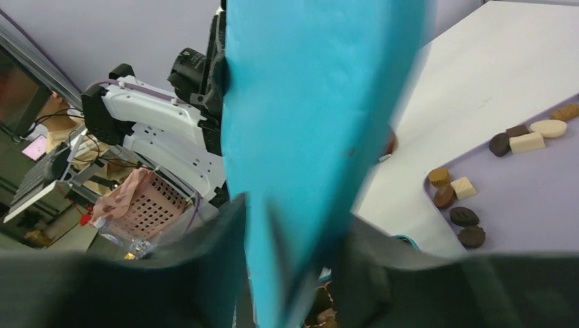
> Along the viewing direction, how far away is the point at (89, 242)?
4.214 m
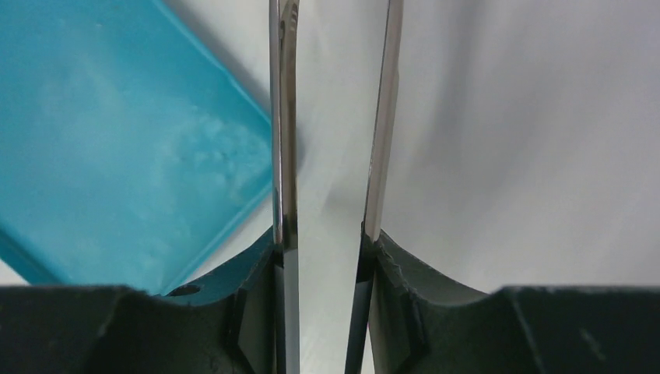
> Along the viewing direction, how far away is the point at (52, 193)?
0.198 m
